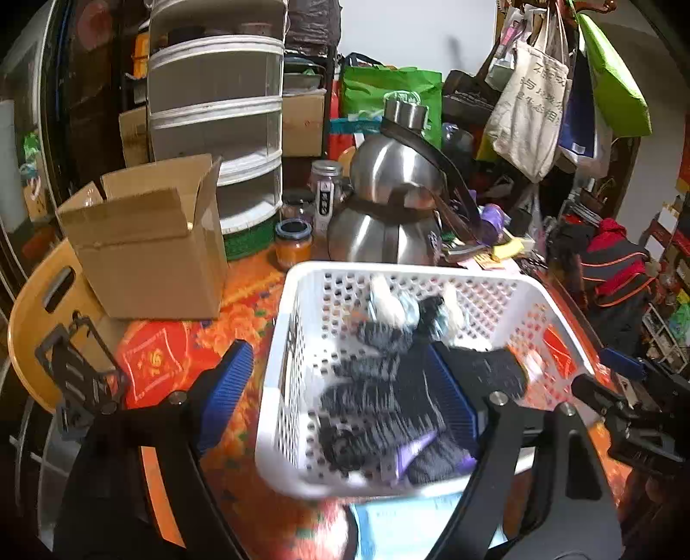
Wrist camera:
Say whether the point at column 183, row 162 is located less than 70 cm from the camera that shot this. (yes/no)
Yes.
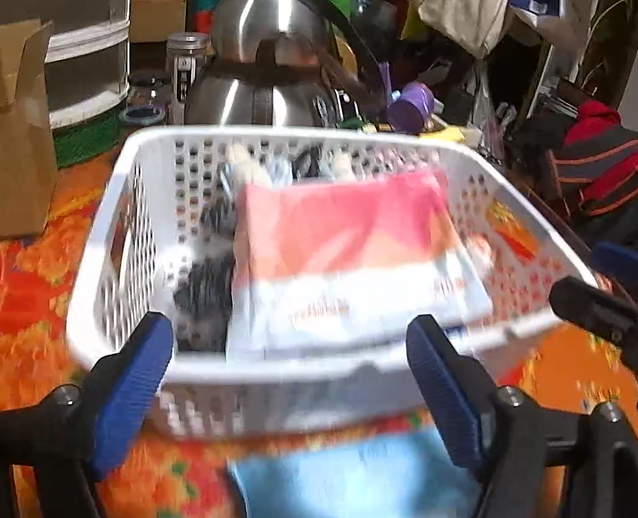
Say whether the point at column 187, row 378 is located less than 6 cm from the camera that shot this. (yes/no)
No.
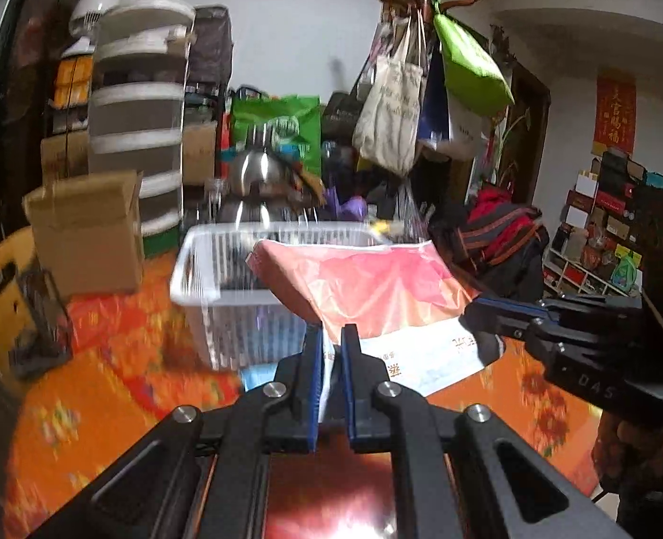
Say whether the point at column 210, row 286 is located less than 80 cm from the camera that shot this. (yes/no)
Yes.
